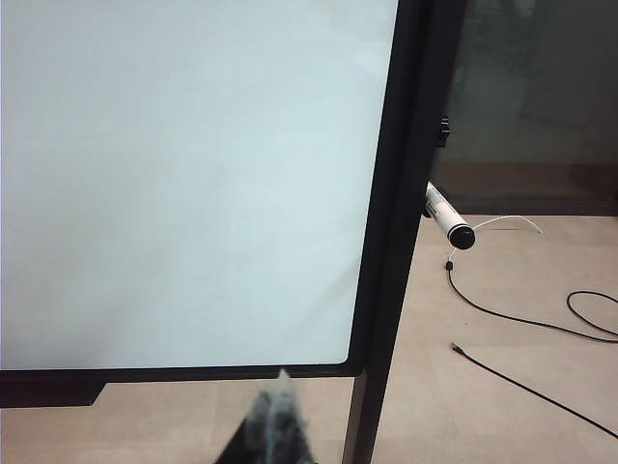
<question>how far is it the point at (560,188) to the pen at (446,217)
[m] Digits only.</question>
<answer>2.29</answer>
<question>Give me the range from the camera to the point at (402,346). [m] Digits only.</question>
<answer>1.37</answer>
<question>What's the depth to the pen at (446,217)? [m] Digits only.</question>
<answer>0.28</answer>
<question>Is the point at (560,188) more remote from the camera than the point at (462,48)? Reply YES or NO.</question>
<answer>YES</answer>
